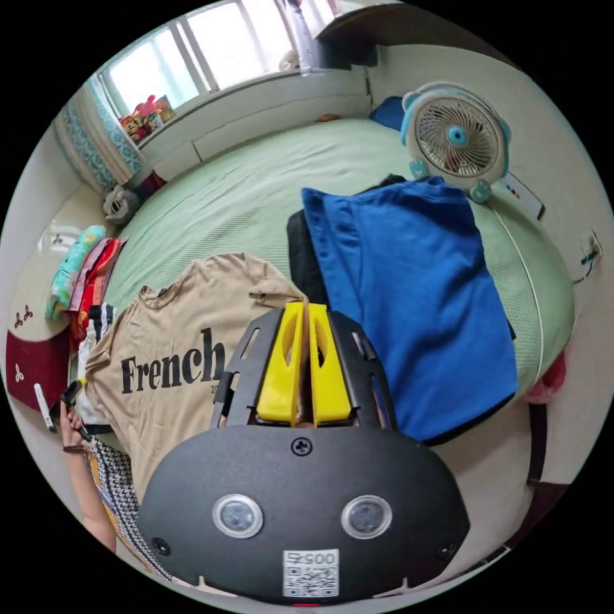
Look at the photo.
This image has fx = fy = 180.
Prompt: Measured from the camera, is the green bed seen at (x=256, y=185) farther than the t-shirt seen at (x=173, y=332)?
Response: Yes

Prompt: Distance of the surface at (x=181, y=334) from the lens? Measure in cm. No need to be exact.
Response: Around 29 centimetres

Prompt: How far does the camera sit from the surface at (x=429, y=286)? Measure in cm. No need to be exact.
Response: Around 16 centimetres

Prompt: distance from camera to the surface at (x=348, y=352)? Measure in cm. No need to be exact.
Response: Around 8 centimetres

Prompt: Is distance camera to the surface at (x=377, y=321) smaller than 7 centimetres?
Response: No

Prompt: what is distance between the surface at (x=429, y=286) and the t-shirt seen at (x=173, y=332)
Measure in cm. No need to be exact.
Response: Around 42 centimetres

